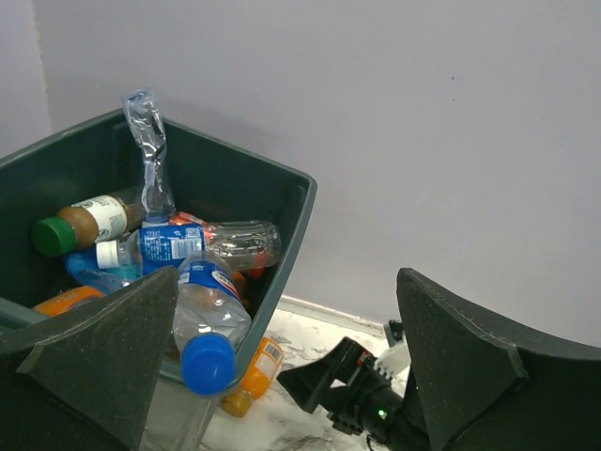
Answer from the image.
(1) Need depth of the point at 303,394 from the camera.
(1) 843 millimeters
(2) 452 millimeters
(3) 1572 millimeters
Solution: 2
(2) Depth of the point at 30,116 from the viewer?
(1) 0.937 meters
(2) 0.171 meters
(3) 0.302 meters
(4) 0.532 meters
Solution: 4
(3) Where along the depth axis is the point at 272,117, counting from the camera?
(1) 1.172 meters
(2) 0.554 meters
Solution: 2
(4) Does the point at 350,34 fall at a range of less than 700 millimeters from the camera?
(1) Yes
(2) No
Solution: 1
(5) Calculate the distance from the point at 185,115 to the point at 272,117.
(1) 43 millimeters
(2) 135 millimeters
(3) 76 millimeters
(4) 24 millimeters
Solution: 2
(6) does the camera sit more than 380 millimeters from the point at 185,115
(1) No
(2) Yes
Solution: 2
